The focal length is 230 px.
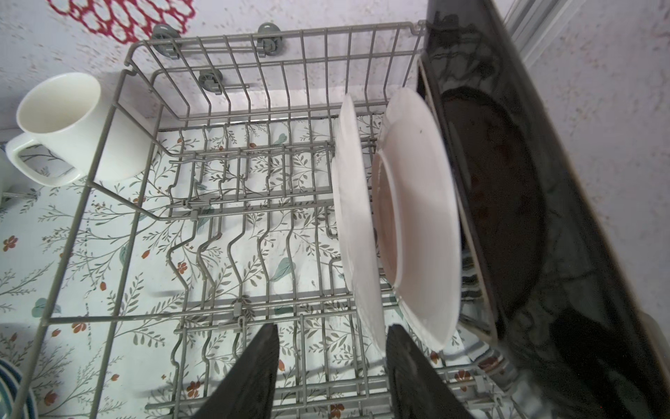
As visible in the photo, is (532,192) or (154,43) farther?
(154,43)

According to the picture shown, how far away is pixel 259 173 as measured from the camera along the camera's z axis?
12.41 inches

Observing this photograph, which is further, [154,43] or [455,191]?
[154,43]

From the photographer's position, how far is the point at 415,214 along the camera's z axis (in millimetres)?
134

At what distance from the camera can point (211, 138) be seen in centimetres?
33.4

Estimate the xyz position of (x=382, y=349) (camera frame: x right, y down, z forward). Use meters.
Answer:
(0.027, 0.071, 0.125)

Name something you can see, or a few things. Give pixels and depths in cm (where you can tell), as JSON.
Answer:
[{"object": "mug", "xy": [69, 127]}, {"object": "white plate", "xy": [356, 218]}, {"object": "black plate", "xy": [508, 218], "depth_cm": 8.1}]

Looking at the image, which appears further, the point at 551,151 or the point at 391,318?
the point at 391,318

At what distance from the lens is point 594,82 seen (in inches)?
9.48

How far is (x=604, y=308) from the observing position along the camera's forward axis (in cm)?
5.6

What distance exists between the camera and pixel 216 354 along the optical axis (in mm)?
240

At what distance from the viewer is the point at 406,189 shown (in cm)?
14.0

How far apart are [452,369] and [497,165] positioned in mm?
229

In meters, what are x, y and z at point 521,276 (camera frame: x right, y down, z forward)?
(0.063, 0.022, 0.078)

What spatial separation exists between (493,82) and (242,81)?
1.093 ft

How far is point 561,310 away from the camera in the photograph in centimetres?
6.6

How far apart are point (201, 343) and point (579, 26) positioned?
1.662 feet

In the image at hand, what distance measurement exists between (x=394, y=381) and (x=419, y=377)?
1.9 centimetres
